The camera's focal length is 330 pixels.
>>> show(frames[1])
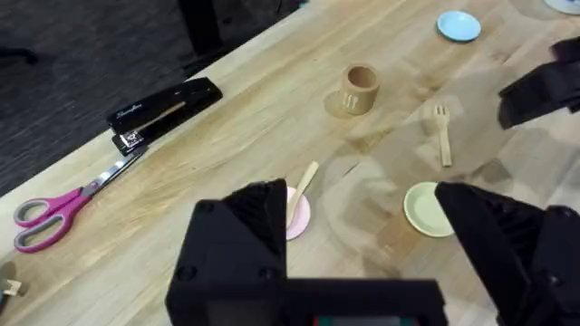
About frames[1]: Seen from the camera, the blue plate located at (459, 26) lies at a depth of 0.631 meters.
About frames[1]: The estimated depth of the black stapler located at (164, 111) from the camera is 0.503 meters.
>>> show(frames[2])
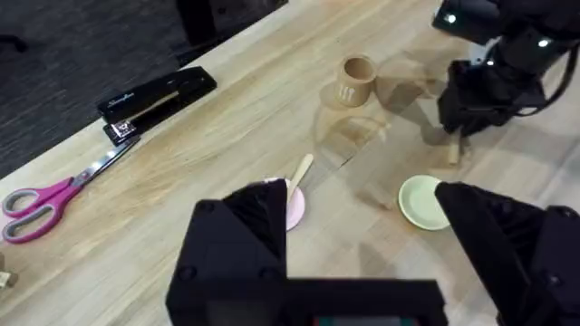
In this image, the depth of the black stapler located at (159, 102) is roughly 0.500 meters.
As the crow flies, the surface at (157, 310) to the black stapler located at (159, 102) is 0.291 meters.
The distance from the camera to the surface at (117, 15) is 1.879 meters.
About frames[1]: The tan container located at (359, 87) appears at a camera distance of 0.530 meters.
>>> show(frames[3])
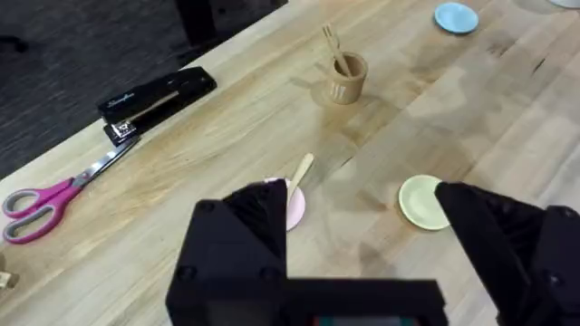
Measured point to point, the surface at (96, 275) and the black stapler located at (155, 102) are 0.250 meters apart.
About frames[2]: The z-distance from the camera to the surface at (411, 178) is 0.468 meters.
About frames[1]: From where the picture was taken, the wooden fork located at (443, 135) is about 0.517 meters away.
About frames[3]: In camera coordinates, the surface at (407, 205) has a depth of 0.454 meters.
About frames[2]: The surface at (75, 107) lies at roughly 1.584 meters from the camera.
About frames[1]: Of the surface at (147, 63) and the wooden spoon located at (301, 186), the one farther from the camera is the surface at (147, 63).
